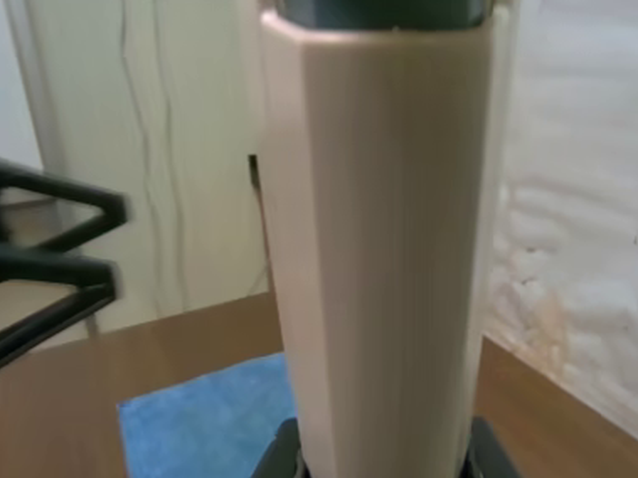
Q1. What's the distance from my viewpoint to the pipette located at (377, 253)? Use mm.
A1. It's roughly 51 mm from the lens.

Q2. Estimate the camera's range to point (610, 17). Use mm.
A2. About 538 mm.

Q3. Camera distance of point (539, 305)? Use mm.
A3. It's about 686 mm away.

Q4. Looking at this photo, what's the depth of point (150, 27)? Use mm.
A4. It's roughly 1545 mm from the lens.

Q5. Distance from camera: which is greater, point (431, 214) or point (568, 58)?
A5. I think point (568, 58).

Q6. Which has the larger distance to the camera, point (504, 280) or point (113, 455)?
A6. Looks like point (504, 280).

